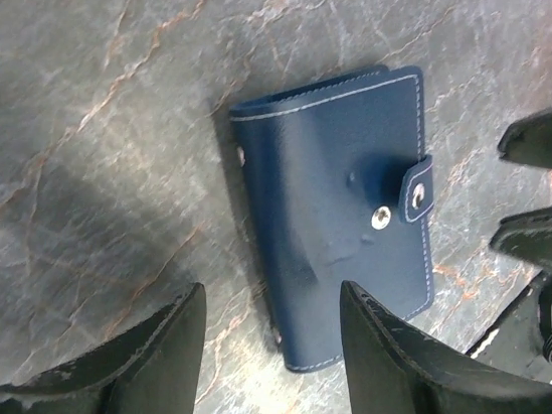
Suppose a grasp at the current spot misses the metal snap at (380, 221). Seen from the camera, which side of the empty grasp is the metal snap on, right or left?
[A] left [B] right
B
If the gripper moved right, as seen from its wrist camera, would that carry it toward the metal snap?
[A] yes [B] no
A
